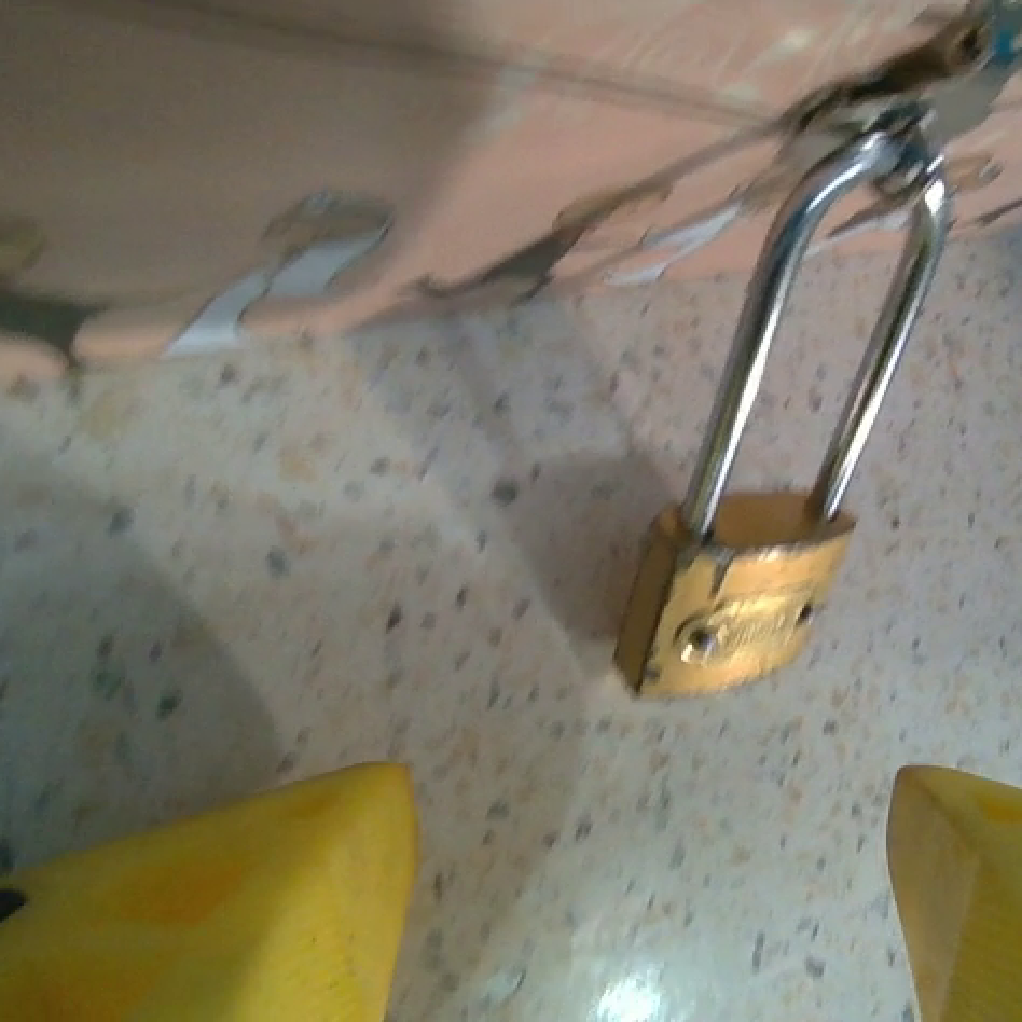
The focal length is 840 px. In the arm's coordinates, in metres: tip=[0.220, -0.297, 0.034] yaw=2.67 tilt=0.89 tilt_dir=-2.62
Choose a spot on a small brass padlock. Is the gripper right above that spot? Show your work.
Small brass padlock: pixel (736, 602)
Spot straight below the gripper: (555, 793)
Error right in the picture ≈ 0.015 m
Error up in the picture ≈ 0.024 m
Picture right, in the arm's axes = (cos(yaw), sin(yaw)) = (cos(2.67), sin(2.67)) = (-0.891, 0.454)
Picture up, in the arm's axes = (-sin(yaw), cos(yaw)) = (-0.454, -0.891)
Move = error right × picture right + error up × picture up = 0.015 × (-0.891, 0.454) + 0.024 × (-0.454, -0.891) = (-0.024, -0.015) m
Target = tip + move = (0.220, -0.297) + (-0.024, -0.015) = (0.196, -0.312) m
Distance to move = √((-0.024)² + (-0.015)²) = 0.028 m
Lined up (within 0.02 m)? 0.028 ≥ 0.02, so no
